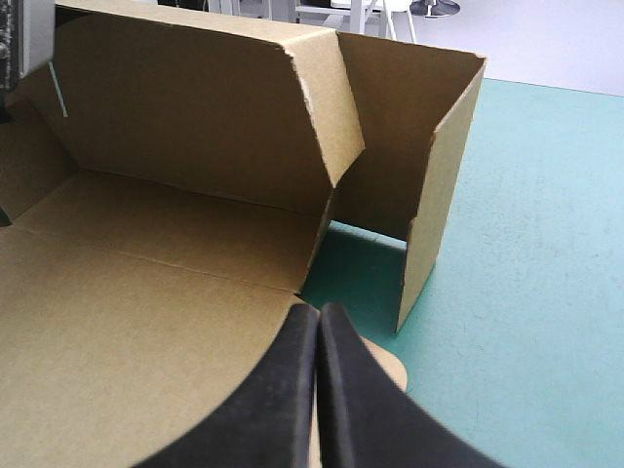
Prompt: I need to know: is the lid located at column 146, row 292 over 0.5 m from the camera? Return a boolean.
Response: false

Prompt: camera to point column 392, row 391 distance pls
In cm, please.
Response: 8.1 cm.

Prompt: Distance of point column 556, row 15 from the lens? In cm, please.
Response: 260.7 cm.

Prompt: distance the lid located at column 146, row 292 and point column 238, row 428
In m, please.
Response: About 0.331 m, straight-line.

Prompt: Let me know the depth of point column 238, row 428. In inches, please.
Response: That's 2.7 in.

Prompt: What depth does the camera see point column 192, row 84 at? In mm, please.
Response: Estimated at 357 mm.

